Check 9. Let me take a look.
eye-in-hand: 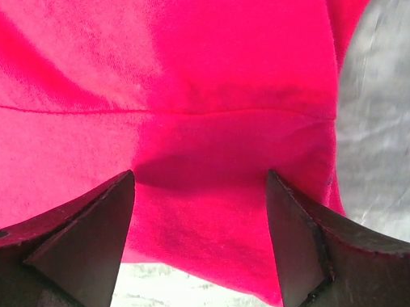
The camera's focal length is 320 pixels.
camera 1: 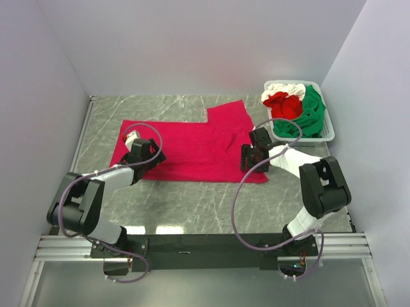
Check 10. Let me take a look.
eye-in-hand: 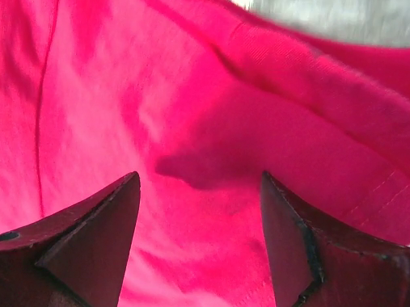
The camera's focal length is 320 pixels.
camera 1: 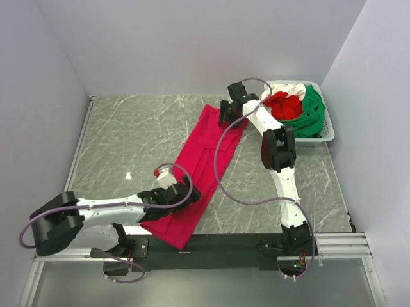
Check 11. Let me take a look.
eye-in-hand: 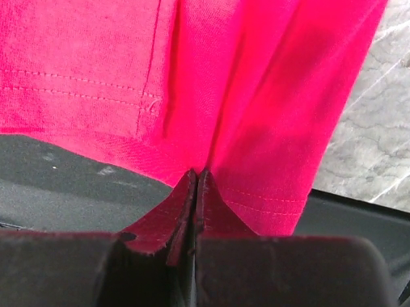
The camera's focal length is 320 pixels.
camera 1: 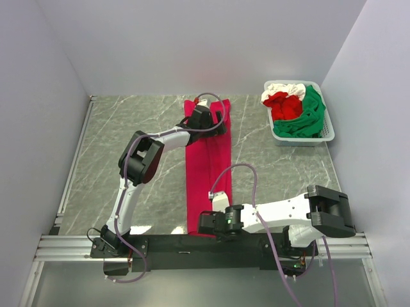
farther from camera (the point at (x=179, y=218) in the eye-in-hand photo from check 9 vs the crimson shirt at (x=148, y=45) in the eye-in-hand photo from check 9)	The point at (x=179, y=218) in the eye-in-hand photo from check 9.
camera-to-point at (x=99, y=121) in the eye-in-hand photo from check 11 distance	13.4 cm.
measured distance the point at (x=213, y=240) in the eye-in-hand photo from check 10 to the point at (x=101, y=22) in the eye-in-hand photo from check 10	11.9 cm.
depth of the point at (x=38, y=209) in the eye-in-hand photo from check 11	16.8 cm.
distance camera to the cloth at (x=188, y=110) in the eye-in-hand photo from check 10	13.9 cm.
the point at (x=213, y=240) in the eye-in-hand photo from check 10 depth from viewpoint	16.8 cm.
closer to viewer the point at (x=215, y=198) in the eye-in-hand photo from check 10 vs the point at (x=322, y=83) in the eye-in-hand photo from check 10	The point at (x=322, y=83) in the eye-in-hand photo from check 10.
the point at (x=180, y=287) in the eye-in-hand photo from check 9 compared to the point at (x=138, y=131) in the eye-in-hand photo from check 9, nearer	The point at (x=138, y=131) in the eye-in-hand photo from check 9.
